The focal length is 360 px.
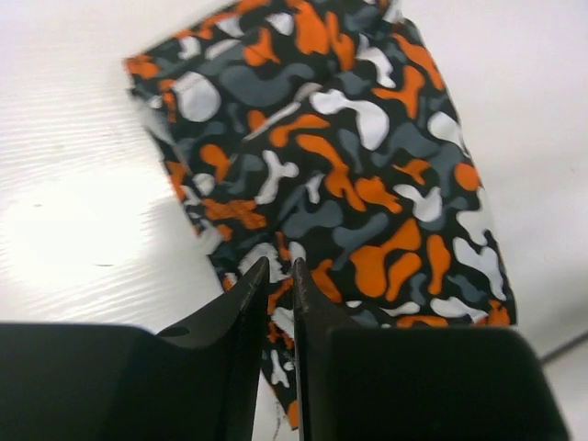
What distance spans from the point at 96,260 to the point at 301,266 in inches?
7.51

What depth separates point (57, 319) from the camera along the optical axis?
9.91 inches

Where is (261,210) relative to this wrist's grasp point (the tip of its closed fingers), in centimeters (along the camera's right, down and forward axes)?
(-1.5, -2.5, 8.7)

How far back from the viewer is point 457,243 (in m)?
0.291

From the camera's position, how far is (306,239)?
0.805ft

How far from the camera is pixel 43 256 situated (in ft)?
0.814

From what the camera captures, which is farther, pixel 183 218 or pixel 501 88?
pixel 501 88

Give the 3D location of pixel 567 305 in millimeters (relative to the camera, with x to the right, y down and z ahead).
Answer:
(320, 95, 417)

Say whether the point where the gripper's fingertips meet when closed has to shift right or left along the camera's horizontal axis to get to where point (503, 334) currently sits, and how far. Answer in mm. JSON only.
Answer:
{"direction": "right", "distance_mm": 26}

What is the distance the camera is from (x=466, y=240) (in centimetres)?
29.3

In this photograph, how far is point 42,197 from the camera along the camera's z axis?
0.247 metres

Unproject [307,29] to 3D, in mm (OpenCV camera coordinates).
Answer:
(10, -145, 267)

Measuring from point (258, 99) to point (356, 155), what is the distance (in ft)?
0.291

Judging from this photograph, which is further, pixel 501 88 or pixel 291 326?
pixel 501 88

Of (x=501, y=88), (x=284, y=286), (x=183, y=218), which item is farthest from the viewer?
(x=501, y=88)

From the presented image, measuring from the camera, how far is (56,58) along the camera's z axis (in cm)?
24.7

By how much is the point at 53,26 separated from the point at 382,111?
0.238 meters

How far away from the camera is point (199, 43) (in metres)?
0.262

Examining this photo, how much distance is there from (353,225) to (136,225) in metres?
0.159

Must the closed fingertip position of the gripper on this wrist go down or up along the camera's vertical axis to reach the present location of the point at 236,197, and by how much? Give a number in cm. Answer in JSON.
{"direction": "up", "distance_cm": 3.3}

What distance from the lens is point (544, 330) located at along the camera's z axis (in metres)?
0.406

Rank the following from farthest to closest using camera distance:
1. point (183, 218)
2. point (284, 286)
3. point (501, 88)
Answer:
point (501, 88), point (183, 218), point (284, 286)

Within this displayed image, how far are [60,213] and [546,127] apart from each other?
480 millimetres

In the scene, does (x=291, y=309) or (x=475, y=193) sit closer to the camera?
(x=291, y=309)

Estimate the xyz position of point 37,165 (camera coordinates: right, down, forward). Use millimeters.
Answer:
(-177, -40, 245)

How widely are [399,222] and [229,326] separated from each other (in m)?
0.219

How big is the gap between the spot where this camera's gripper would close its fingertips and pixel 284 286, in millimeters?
96
